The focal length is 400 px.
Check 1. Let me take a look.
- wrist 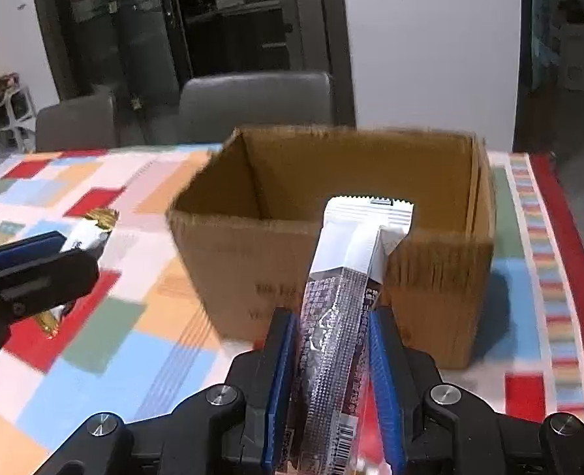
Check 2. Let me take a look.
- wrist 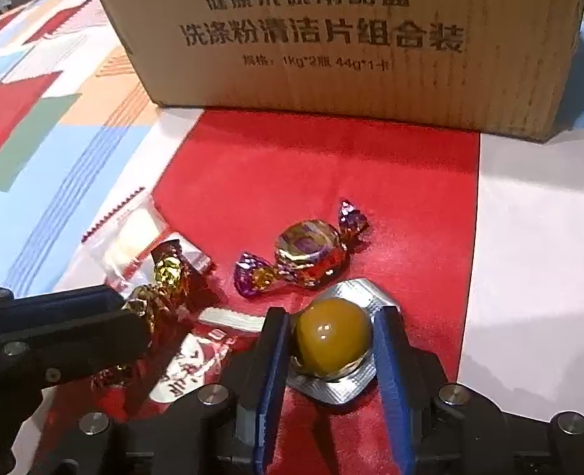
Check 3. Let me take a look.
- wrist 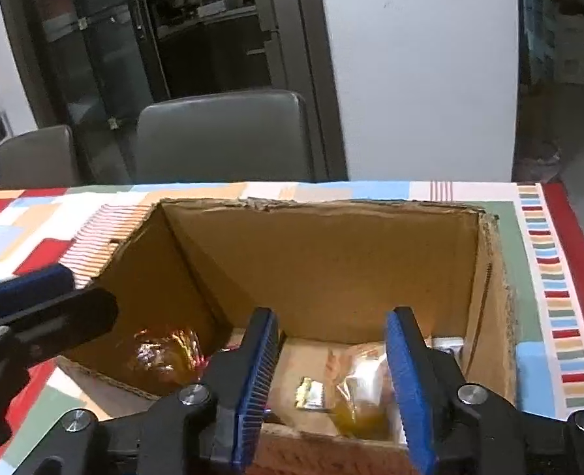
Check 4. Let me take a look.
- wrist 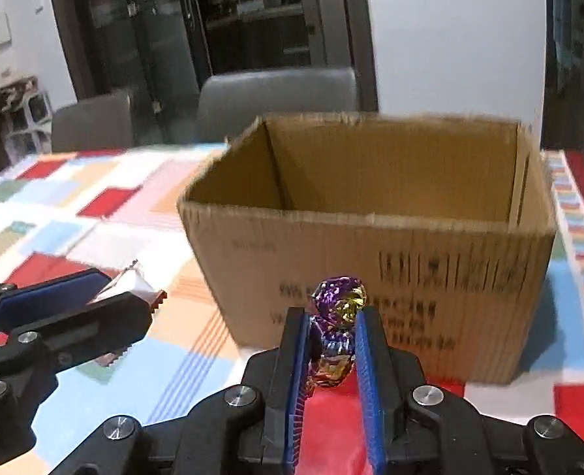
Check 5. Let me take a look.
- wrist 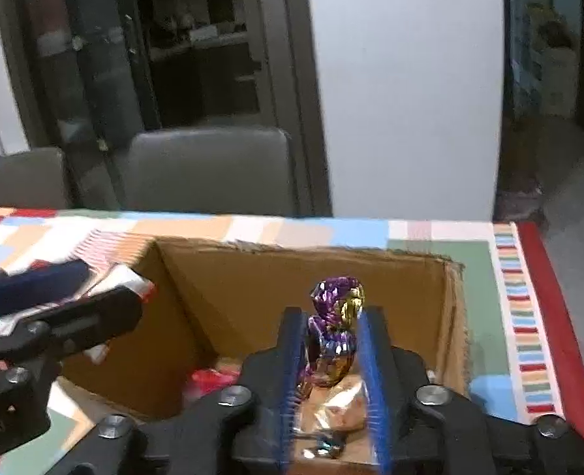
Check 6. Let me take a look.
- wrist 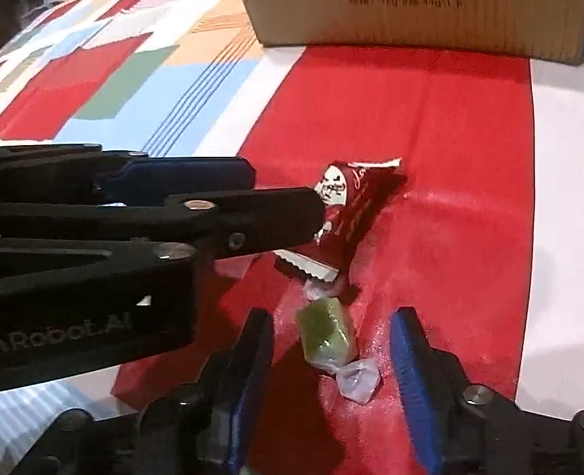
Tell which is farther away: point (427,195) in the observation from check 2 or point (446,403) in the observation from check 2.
point (427,195) in the observation from check 2
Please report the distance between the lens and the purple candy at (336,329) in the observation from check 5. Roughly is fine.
about 12 centimetres
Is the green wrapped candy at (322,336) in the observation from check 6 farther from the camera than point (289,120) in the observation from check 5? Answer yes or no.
no
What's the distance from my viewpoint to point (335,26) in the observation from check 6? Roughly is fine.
about 25 centimetres
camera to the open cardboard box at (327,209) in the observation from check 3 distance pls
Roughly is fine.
about 25 centimetres
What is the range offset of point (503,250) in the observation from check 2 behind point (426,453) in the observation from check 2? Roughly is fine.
about 8 centimetres
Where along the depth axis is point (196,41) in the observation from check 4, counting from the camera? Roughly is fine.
about 155 centimetres
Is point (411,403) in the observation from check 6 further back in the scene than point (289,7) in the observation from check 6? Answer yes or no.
no
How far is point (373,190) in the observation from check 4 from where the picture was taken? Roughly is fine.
about 36 centimetres
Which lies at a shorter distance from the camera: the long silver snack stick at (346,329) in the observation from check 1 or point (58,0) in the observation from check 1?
the long silver snack stick at (346,329) in the observation from check 1
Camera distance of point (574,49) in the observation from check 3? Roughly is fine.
about 240 centimetres
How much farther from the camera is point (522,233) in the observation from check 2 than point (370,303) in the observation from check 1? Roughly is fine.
2 centimetres
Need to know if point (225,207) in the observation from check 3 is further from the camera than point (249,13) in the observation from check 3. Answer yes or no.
no
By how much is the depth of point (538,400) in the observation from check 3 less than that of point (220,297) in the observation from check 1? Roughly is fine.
8 centimetres
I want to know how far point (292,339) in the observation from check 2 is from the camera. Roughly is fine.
about 13 centimetres
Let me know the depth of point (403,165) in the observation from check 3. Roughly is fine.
about 137 centimetres
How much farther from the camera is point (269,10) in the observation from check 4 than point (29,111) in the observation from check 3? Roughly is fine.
136 centimetres
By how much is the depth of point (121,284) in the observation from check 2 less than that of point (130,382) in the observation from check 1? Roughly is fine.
19 centimetres
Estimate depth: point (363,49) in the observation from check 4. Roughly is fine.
about 126 centimetres
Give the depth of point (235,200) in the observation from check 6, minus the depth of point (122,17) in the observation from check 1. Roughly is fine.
-146 centimetres
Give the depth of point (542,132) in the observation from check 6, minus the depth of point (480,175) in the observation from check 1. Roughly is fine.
-12 centimetres
